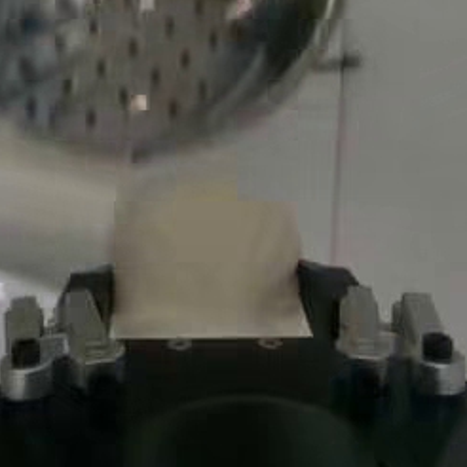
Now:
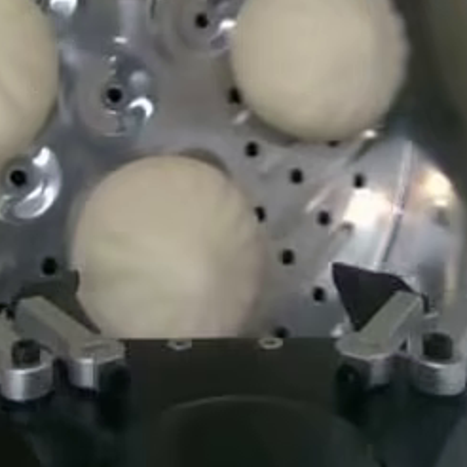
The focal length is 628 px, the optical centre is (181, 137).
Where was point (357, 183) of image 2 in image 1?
[236, 23]
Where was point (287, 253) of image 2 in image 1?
[185, 56]
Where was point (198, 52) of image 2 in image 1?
out of view
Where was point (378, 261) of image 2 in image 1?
[245, 74]
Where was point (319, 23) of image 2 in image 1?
out of view
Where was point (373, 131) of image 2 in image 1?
out of view
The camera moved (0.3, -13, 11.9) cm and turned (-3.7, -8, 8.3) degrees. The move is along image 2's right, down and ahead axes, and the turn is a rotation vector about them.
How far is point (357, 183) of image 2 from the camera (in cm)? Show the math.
Match in image 1: (236, 23)
Lens distortion: small
With the camera's turn undone = (236, 23) rotated by (3.7, 8, -8.3) degrees = (306, -36)
Parallax in y = -36 − 183 = -219 px
Pixels from centre = -36 − 137 = -173 px
Depth = (focal length × move down − pixels from centre × move ahead) ÷ parallax = (628 × (-13) − (-173) × 11.9) ÷ (-219) = (-8164 − (-2058.7)) ÷ (-219) = -6105.3 ÷ (-219) = 27.9 cm
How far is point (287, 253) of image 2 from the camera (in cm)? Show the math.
Match in image 1: (185, 56)
Lens distortion: small
With the camera's turn undone = (185, 56) rotated by (3.7, 8, -8.3) degrees = (259, 7)
Parallax in y = 7 − 253 = -246 px
Pixels from centre = 7 − 137 = -130 px
Depth = (focal length × move down − pixels from centre × move ahead) ÷ parallax = (628 × (-13) − (-130) × 11.9) ÷ (-246) = (-8164 − (-1547)) ÷ (-246) = -6617 ÷ (-246) = 26.9 cm
